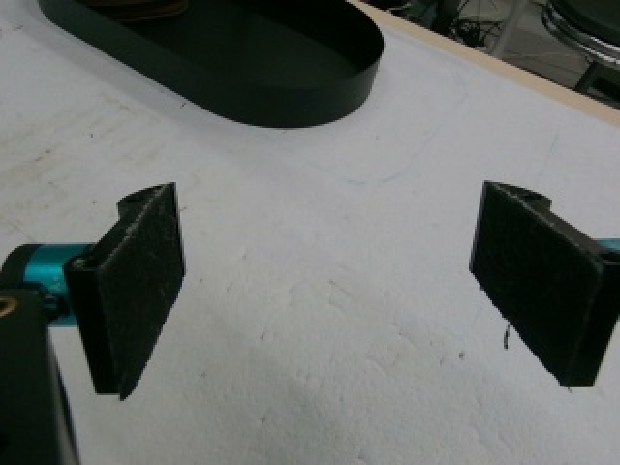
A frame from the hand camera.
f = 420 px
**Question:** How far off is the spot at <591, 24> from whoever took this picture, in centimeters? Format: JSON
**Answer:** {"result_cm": 82.7}

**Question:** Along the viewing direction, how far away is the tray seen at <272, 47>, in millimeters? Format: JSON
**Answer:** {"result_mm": 329}

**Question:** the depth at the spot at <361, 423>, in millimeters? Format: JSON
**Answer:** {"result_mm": 160}

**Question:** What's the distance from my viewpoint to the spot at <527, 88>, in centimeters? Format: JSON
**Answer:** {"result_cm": 34.8}

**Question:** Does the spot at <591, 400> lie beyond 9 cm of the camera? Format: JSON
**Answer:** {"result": true}

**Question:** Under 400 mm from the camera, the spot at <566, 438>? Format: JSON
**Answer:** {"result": true}

